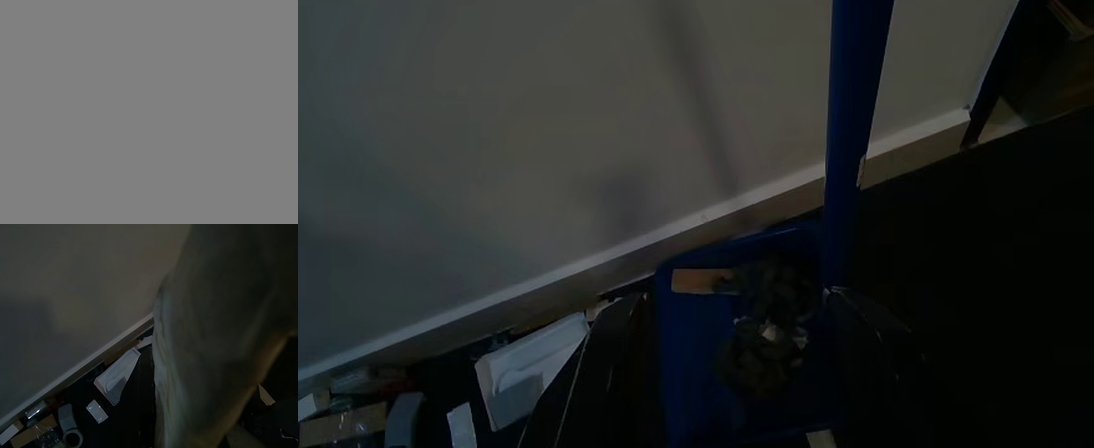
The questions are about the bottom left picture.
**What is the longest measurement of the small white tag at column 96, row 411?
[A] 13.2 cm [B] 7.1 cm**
[B]

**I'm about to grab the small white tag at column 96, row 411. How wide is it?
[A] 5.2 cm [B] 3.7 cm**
[B]

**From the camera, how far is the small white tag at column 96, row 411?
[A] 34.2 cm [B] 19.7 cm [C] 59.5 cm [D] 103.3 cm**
[C]

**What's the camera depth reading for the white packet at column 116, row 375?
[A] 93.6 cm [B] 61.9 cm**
[B]

